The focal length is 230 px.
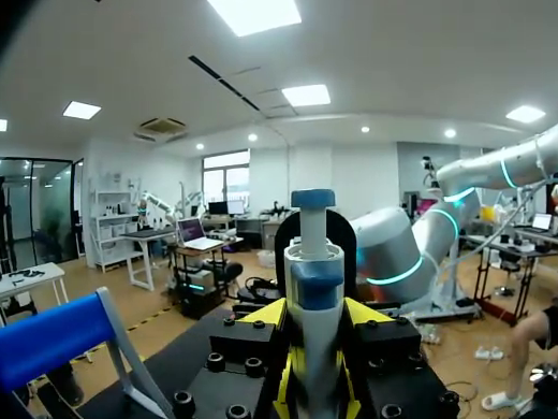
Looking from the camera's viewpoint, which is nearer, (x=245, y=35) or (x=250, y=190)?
(x=245, y=35)

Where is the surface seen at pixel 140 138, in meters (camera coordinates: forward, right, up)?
(3.846, -2.871, 1.427)

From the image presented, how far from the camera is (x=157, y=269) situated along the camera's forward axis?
364.0 centimetres

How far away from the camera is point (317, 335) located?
0.321 ft

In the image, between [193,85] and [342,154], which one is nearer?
[193,85]

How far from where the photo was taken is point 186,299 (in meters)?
2.276

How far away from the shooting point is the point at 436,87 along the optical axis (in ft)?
7.041

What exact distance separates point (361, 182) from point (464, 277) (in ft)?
10.394

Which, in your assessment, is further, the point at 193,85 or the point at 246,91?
the point at 246,91

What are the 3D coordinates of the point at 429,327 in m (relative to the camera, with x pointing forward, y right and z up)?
(1.424, 1.234, -1.007)

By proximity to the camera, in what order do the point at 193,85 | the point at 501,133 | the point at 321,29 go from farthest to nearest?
the point at 501,133
the point at 193,85
the point at 321,29

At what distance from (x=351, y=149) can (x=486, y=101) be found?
331.3cm

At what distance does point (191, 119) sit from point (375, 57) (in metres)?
3.099

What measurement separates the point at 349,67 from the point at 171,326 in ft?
10.817

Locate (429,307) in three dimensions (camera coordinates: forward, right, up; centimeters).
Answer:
(168.9, 141.5, -95.7)

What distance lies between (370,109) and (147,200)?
3582 mm

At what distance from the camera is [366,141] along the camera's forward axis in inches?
192.94

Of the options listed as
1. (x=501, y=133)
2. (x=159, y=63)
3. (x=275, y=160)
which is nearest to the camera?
(x=159, y=63)

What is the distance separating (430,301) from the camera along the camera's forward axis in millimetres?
1792

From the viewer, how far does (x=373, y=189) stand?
16.134 feet

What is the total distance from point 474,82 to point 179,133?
5.112 m

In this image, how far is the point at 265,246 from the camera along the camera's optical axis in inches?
168.14

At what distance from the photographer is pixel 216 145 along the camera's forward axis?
5210mm
